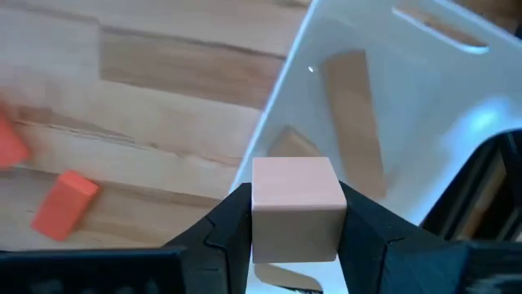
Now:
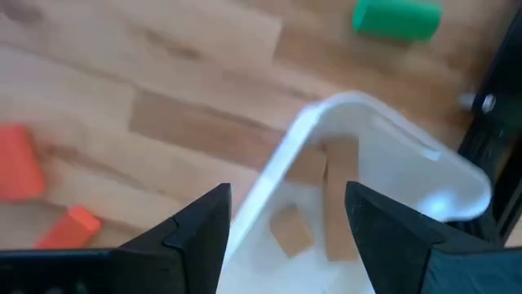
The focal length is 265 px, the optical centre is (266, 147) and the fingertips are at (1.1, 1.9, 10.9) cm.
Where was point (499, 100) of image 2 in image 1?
out of view
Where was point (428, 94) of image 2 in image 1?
out of view
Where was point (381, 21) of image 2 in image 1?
out of view
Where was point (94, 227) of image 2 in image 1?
[91, 192]
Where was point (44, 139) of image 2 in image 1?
[13, 102]
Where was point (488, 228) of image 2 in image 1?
out of view
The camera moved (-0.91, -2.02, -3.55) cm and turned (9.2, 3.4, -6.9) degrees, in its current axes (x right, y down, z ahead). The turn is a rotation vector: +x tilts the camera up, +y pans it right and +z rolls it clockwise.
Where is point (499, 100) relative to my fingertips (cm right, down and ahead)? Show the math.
Same point in image 1: out of view, so can't triangulate
Depth ≈ 22.5 cm
Right of the camera ≈ 20.1 cm
Down from the camera ≈ -4.0 cm
Offset = (right, down, depth) - fingertips = (20.1, -4.0, 22.5) - (1.1, 1.9, 10.9) = (19.0, -5.9, 11.6) cm
Would closing now pinch that exact spot? no
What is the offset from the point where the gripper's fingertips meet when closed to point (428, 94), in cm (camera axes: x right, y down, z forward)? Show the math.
Same point in image 1: out of view, so can't triangulate
Depth ≈ 24.7 cm
Right of the camera ≈ 15.3 cm
Down from the camera ≈ -5.0 cm
Offset = (right, down, depth) - fingertips = (15.3, -5.0, 24.7) - (1.1, 1.9, 10.9) = (14.2, -6.9, 13.8) cm
Would closing now pinch that exact spot? no
